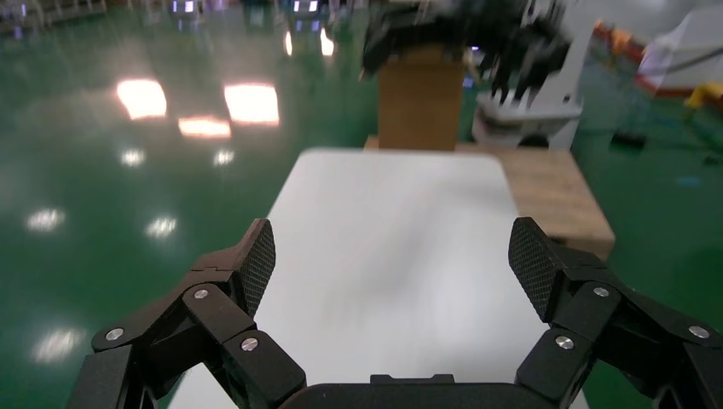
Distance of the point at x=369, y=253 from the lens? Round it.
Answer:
0.72 metres
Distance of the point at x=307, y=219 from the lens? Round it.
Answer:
0.81 metres
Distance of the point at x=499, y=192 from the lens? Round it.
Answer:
0.86 metres
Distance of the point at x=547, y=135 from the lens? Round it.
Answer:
1.92 metres
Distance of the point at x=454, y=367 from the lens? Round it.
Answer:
0.53 metres
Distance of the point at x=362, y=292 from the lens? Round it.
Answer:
0.64 metres
